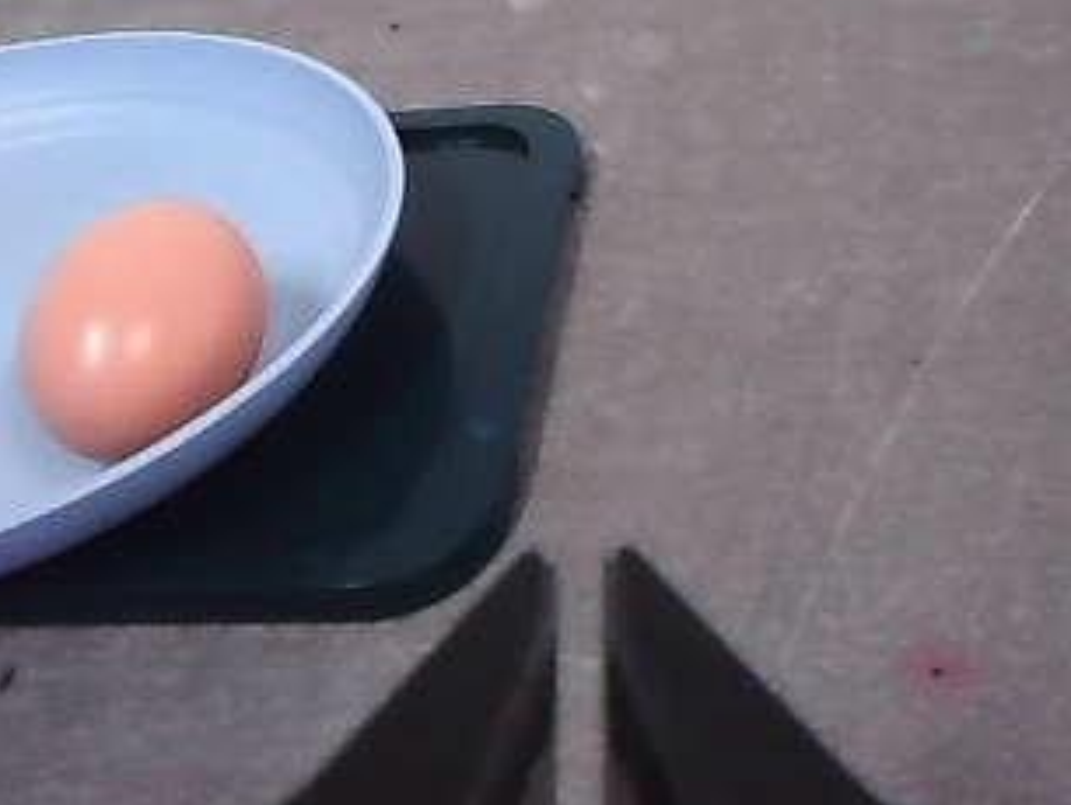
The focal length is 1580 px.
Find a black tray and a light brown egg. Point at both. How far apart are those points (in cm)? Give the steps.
Black tray: pixel (369, 502), depth ≈ 29.4 cm
Light brown egg: pixel (141, 327), depth ≈ 28.9 cm
Difference across the image ≈ 5.3 cm
Depth difference = 29.4 − 28.9 = 0.5 cm
Distance = √(difference across the image² + depth difference²) = √(5.3² + 0.5²) = 5.3 cm
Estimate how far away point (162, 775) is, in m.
0.257
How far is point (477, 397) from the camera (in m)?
0.311
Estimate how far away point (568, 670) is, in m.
0.108
